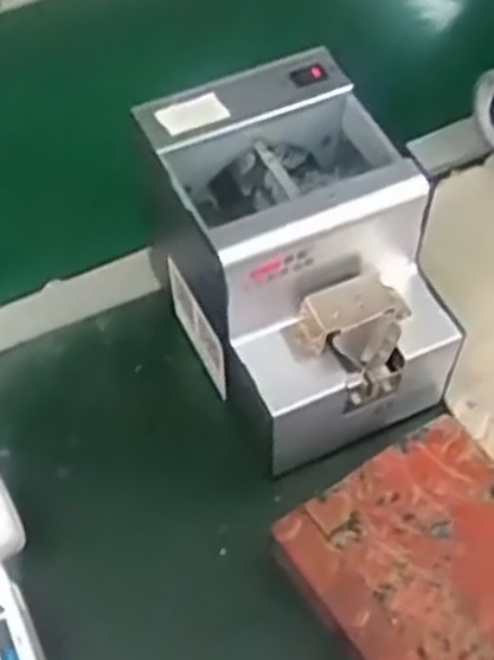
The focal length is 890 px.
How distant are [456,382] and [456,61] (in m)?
1.01

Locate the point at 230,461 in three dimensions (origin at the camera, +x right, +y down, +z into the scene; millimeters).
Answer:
(-10, 80, 530)

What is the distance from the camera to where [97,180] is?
127.3cm

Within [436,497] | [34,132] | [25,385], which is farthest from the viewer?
[34,132]

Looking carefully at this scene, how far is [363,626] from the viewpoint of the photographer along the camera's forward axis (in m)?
0.43

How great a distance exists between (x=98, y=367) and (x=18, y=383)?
0.05m

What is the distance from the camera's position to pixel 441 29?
135.4 cm

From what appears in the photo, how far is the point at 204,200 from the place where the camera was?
20.95 inches

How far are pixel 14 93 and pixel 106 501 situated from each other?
79.9 centimetres

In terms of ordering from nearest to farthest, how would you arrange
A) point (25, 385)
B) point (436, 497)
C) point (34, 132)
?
point (436, 497), point (25, 385), point (34, 132)

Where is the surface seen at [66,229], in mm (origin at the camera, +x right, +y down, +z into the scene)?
(-264, -144, 1353)

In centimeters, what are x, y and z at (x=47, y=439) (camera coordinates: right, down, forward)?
(-12.1, 6.7, 54.3)

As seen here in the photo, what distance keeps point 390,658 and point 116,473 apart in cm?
20.2

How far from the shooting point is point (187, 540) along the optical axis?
0.51 meters

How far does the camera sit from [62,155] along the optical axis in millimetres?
1252

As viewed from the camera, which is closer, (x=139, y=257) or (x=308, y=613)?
(x=308, y=613)

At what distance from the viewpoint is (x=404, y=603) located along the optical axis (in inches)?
17.31

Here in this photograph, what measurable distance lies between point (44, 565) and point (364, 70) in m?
1.10

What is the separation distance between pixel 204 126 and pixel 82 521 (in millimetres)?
234

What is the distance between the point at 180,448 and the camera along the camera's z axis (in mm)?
540

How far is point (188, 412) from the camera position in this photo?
549mm

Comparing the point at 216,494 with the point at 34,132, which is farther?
the point at 34,132

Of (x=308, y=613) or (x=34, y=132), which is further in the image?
(x=34, y=132)
